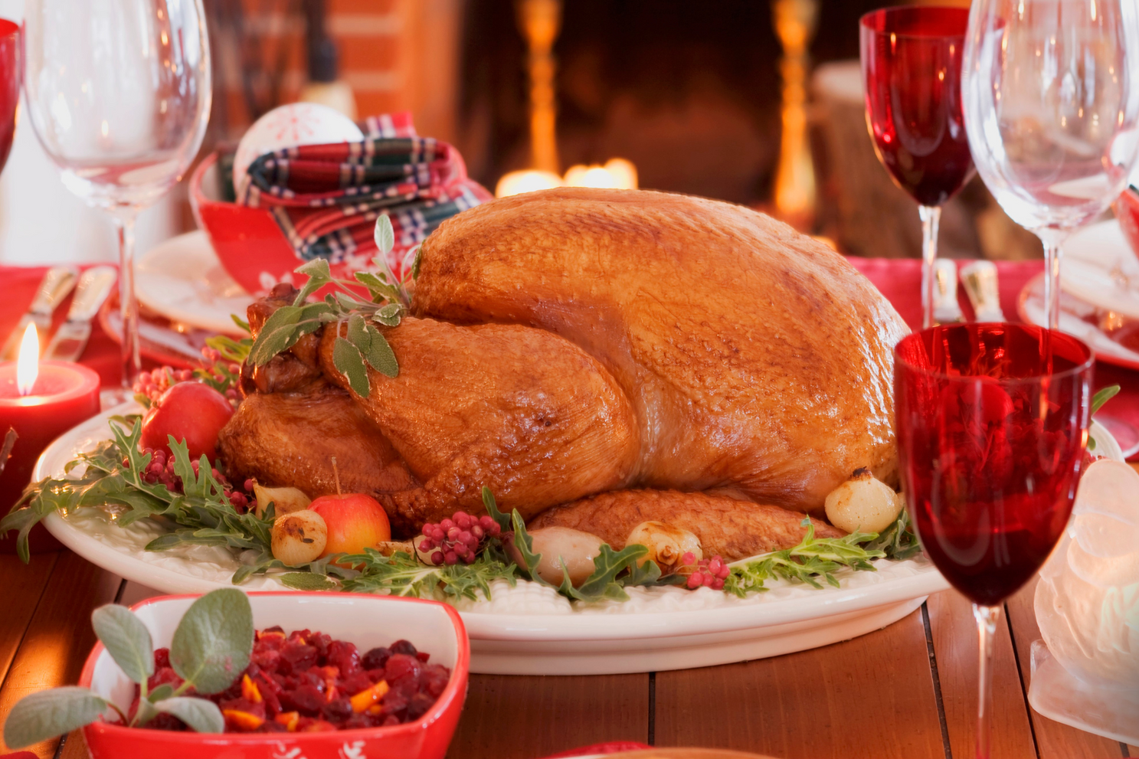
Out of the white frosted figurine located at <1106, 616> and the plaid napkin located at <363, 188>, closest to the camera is the white frosted figurine.
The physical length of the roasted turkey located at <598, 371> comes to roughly 35.5 cm.
